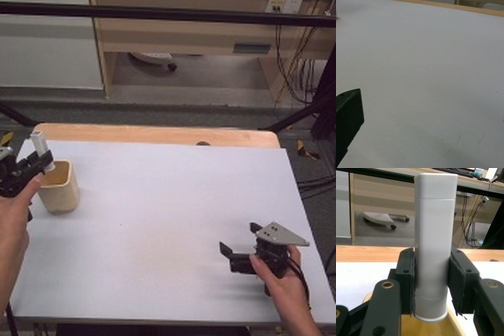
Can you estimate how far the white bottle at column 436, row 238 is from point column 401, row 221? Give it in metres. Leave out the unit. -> 1.987
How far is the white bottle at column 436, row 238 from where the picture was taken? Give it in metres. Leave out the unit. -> 0.085
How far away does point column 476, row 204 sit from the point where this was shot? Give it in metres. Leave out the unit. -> 1.529
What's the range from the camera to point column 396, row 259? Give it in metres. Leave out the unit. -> 0.405
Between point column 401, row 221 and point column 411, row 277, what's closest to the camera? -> point column 411, row 277
